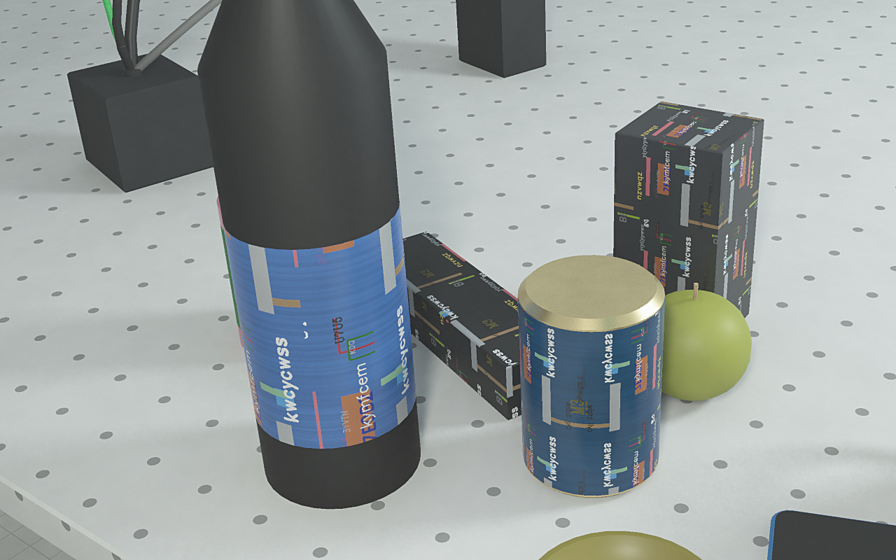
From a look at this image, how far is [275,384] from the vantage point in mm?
581

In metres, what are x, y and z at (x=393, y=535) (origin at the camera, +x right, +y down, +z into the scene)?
(-0.028, 0.131, 0.591)

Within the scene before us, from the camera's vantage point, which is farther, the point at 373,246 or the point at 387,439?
the point at 387,439

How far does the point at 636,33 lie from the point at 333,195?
0.86m

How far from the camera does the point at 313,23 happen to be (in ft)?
1.65

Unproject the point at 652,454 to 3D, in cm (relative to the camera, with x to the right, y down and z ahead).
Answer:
(10.7, 9.2, 60.7)

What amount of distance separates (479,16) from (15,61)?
56.0 centimetres

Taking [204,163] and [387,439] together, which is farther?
[204,163]

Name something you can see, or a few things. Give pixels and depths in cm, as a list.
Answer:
- can (591,374): 56.5 cm

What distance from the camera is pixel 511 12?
117.0 centimetres

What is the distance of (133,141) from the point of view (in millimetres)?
979

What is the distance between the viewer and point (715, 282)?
69.2 centimetres

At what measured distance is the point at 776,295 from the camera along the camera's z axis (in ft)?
2.56

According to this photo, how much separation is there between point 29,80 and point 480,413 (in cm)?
83.3

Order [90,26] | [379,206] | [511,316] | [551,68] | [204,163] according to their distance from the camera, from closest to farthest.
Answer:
1. [379,206]
2. [511,316]
3. [204,163]
4. [551,68]
5. [90,26]

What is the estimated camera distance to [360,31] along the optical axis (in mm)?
519

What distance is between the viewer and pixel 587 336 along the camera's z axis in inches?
21.82

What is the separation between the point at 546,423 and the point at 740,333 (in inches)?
5.40
